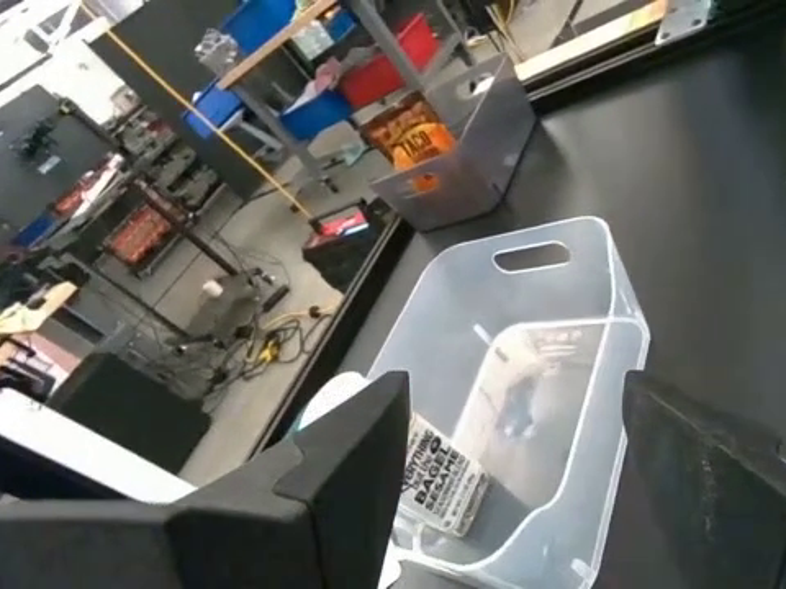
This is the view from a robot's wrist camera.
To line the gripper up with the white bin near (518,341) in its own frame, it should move 24 millimeters right and 107 millimeters down.
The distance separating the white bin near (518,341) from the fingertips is 282 millimeters.
